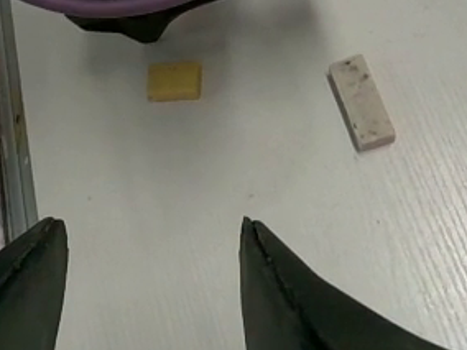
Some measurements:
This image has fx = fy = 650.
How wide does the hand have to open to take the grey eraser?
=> 2.4cm, roughly.
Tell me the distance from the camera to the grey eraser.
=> Somewhere near 36.4cm.
